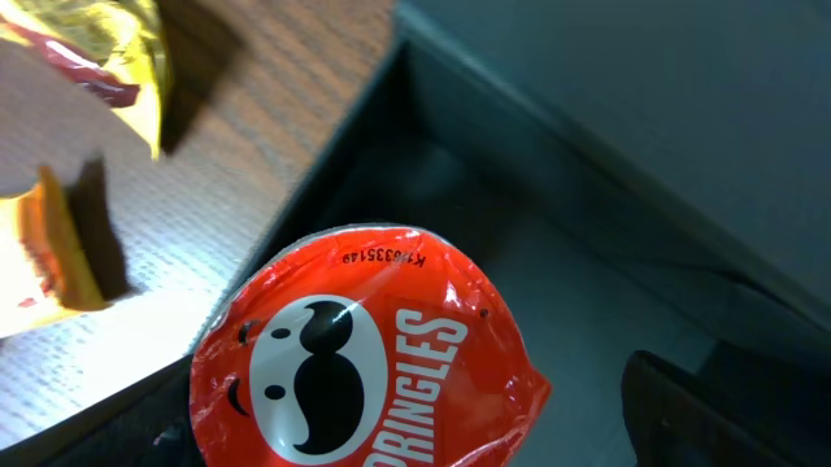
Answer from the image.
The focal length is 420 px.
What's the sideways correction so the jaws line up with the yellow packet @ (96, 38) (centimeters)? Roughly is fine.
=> left: 11 cm
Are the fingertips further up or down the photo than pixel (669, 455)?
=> up
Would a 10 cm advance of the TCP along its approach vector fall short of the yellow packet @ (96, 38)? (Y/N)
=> N
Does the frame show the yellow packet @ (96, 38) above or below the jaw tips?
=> above
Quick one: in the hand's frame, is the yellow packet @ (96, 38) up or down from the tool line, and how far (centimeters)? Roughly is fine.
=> up: 7 cm
